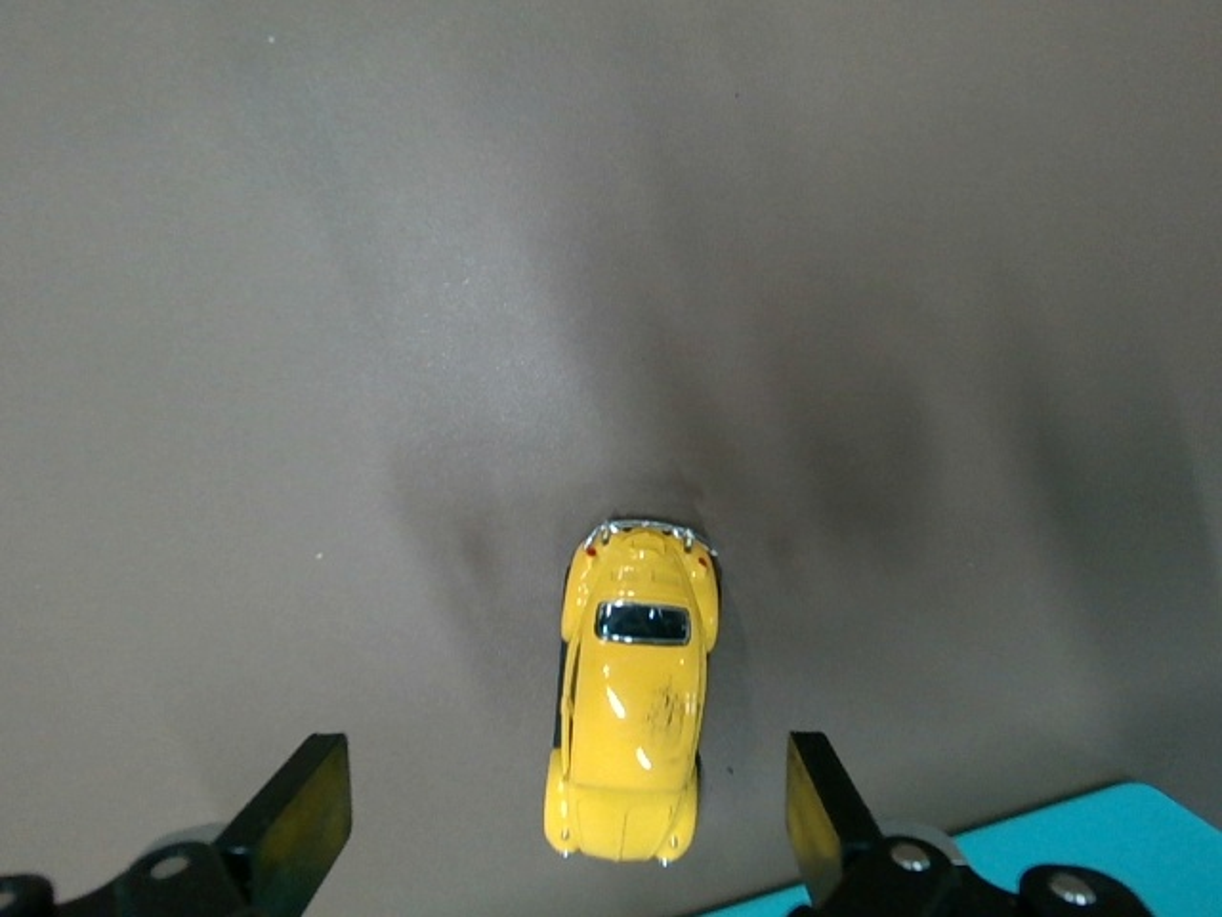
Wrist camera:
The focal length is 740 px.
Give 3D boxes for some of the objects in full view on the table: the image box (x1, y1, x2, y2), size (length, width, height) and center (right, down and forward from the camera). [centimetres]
- yellow toy car: [544, 520, 720, 865], [9.4, 4.3, 4.0], [0.6, 6.7, 21.3] cm

